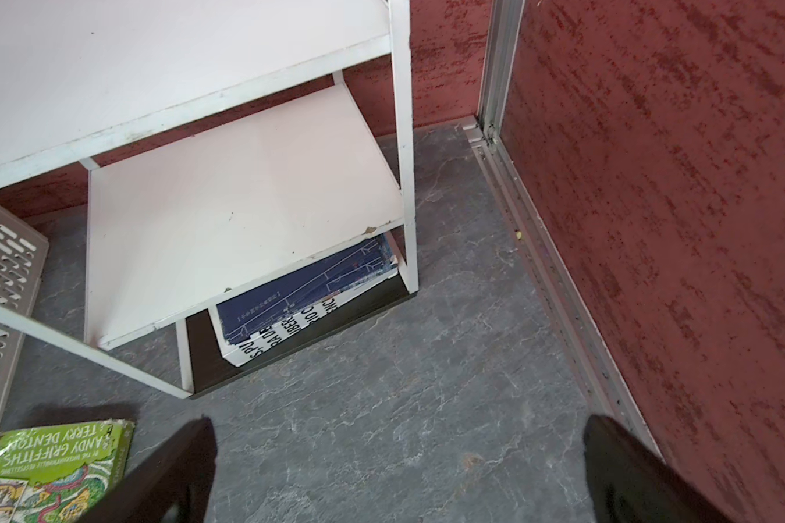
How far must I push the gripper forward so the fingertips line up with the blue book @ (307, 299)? 11.5 inches.
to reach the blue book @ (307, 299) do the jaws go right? No.
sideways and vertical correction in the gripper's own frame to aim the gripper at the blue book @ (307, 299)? Left 3.9 inches, down 7.2 inches.
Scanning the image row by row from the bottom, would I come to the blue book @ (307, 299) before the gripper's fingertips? No.
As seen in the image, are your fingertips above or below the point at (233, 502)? Above.
